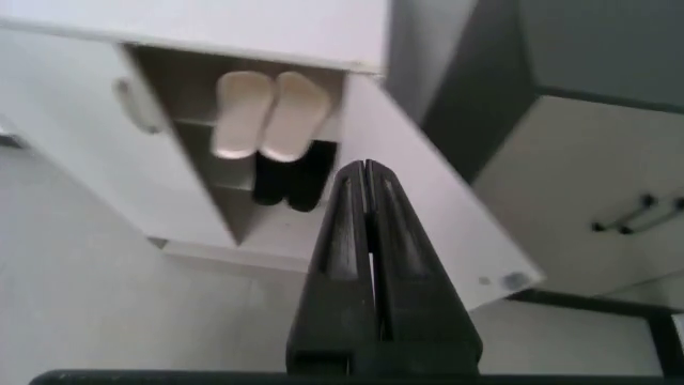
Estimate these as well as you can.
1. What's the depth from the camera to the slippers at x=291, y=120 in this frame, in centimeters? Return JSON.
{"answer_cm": 61.8}
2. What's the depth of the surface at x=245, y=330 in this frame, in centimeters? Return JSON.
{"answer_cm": 107.3}
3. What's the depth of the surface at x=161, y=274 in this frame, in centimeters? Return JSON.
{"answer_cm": 112.6}
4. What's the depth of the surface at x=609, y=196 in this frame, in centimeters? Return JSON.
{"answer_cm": 51.4}
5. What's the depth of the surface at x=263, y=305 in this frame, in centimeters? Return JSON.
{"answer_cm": 109.9}
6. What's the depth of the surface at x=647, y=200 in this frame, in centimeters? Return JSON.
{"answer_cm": 51.9}
